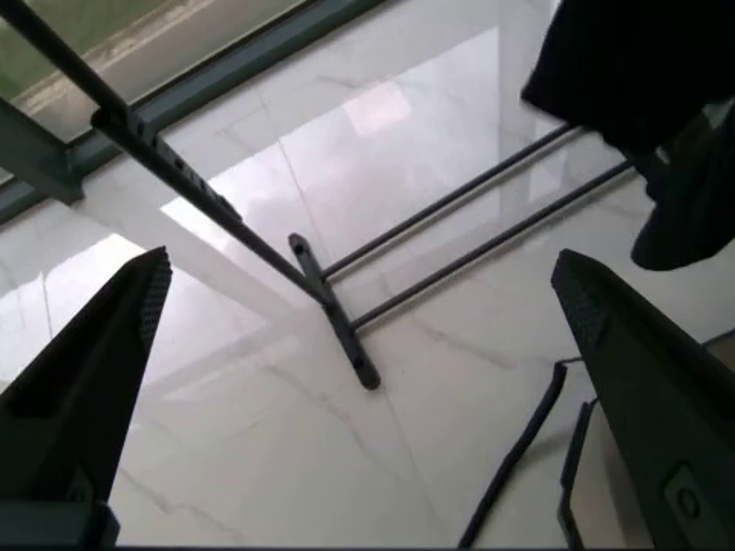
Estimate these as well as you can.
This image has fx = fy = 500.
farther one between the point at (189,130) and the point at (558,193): The point at (189,130)
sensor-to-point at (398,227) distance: 111 centimeters
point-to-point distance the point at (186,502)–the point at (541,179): 102 centimeters
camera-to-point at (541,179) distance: 110 centimeters
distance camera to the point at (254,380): 109 centimeters
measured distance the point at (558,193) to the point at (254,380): 76 centimeters
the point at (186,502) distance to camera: 104 centimeters
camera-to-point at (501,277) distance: 105 centimeters
